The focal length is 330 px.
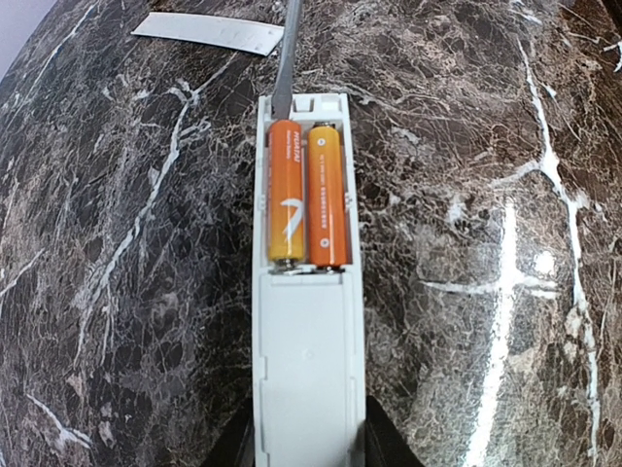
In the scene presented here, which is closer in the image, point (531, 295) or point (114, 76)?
point (531, 295)

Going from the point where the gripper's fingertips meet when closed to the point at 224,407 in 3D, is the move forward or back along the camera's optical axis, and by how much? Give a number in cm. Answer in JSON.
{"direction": "forward", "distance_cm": 4.9}

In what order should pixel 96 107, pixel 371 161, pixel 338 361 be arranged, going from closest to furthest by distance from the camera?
pixel 338 361 < pixel 371 161 < pixel 96 107

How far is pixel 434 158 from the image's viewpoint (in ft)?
0.518

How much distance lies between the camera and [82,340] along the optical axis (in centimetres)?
16.4

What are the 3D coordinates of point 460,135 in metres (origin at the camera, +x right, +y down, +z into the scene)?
(0.083, -0.053, 0.159)

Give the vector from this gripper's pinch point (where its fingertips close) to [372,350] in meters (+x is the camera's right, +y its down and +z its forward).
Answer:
(0.028, -0.003, 0.046)

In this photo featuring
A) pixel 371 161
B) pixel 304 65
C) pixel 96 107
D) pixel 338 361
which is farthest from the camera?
pixel 96 107

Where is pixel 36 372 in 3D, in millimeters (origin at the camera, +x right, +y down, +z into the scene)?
(-183, 94, 164)

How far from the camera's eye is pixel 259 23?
204 mm

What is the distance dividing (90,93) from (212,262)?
0.645 feet

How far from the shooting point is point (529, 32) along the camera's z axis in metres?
0.171

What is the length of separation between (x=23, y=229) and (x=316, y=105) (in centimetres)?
24.7

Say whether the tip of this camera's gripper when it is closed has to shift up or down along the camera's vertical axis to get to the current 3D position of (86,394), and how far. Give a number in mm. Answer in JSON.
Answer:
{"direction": "down", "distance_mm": 41}

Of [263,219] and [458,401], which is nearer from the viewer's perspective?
[263,219]

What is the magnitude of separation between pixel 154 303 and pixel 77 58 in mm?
272

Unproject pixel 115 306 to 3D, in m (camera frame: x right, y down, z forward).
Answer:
(-0.106, 0.041, 0.166)

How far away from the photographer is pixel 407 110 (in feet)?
0.550

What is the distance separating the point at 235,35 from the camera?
206 millimetres

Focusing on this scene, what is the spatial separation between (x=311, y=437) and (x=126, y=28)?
34.3cm

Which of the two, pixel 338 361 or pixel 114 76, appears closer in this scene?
pixel 338 361

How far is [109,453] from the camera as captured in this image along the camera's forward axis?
142 millimetres

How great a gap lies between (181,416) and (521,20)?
1.105 ft

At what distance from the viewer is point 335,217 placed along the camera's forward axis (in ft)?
0.297

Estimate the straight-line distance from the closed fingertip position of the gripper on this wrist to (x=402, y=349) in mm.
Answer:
61

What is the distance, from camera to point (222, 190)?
0.173m

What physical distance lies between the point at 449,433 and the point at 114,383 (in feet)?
0.572
